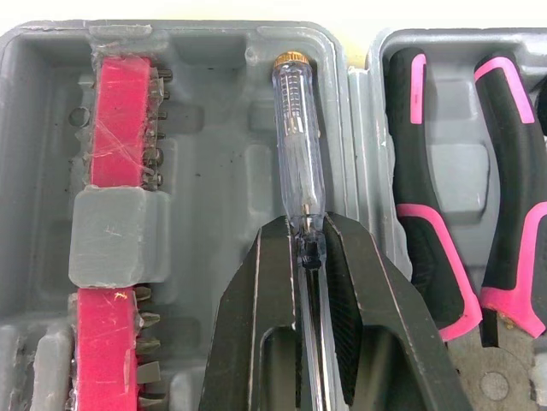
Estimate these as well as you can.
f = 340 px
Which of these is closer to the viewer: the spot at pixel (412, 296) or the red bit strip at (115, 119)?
The spot at pixel (412, 296) is closer.
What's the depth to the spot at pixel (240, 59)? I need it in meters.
It's about 0.112 m away.
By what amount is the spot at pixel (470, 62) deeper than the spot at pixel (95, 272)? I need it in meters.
The gap is 0.029 m.
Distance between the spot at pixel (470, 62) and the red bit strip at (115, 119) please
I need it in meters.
My estimate is 0.122 m.
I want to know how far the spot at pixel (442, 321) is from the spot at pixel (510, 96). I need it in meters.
They're about 0.076 m apart.
